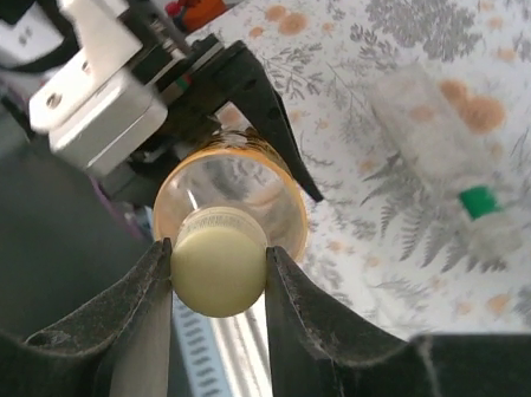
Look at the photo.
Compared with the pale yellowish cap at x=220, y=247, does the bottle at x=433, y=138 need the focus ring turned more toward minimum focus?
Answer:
no
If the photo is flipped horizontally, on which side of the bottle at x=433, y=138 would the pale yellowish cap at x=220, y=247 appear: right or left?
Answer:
right
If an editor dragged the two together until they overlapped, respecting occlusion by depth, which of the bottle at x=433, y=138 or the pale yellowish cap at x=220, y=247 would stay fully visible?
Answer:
the pale yellowish cap
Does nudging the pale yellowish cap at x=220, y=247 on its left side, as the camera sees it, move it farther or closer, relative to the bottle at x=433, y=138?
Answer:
closer
